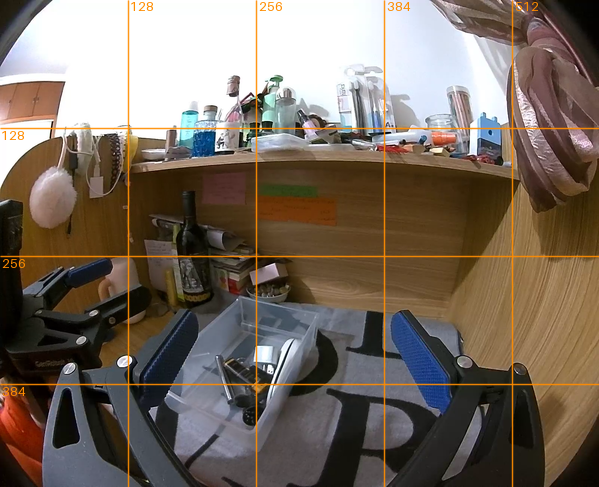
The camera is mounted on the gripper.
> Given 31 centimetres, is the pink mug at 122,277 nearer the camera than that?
No
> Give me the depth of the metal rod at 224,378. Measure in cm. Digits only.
30.4
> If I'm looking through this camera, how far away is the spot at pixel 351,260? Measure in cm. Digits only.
54.2
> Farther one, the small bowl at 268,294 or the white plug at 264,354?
small bowl
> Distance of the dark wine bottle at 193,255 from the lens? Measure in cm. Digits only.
45.3
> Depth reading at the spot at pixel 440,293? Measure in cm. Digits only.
48.3
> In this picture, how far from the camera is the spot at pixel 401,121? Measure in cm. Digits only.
43.0
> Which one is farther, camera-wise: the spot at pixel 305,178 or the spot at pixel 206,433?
spot at pixel 305,178
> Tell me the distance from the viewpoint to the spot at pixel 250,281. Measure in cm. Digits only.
56.4
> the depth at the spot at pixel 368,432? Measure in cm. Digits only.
22.6
